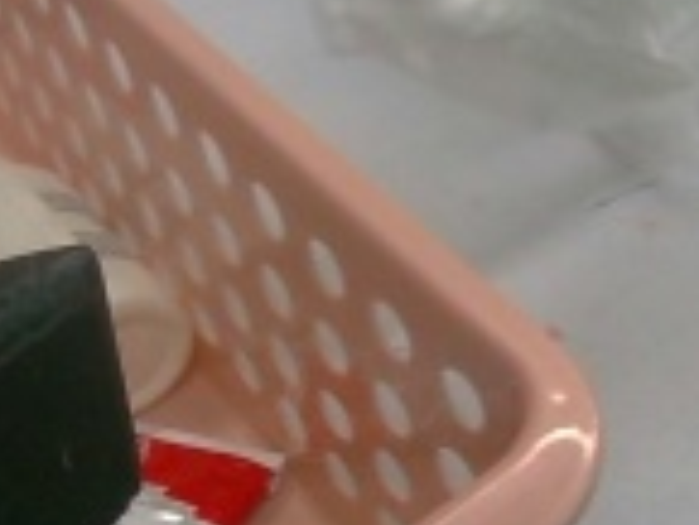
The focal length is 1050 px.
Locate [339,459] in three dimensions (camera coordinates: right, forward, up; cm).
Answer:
(-0.1, 17.7, -3.3)

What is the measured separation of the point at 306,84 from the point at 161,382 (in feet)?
0.370

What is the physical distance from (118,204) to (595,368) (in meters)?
0.102

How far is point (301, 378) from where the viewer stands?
0.177 meters

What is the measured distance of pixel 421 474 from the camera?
0.151 m

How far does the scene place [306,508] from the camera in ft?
0.653

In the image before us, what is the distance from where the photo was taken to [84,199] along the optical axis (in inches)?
9.44

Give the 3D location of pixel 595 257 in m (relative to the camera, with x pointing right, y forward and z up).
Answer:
(0.058, 0.245, 0.001)

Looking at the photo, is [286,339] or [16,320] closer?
[16,320]

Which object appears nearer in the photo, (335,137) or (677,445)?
(677,445)

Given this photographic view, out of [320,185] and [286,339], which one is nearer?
[320,185]

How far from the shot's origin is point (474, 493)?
0.345ft

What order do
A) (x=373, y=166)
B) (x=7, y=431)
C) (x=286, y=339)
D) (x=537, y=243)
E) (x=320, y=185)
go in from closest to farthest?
(x=7, y=431) < (x=320, y=185) < (x=286, y=339) < (x=537, y=243) < (x=373, y=166)

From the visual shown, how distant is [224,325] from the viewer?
0.199 meters

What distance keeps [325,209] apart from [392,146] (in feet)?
0.451

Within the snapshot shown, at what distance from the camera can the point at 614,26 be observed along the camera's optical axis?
0.312 metres

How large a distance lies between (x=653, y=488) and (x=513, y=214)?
0.084 metres

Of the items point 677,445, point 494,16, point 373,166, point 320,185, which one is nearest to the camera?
point 320,185

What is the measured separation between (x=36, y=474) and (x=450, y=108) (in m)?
0.223

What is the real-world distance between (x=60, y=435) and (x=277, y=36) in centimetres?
24.9

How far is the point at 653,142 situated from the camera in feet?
0.896

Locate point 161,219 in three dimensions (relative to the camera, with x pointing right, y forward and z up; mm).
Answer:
(-32, 202, 7)

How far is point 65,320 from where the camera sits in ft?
0.269
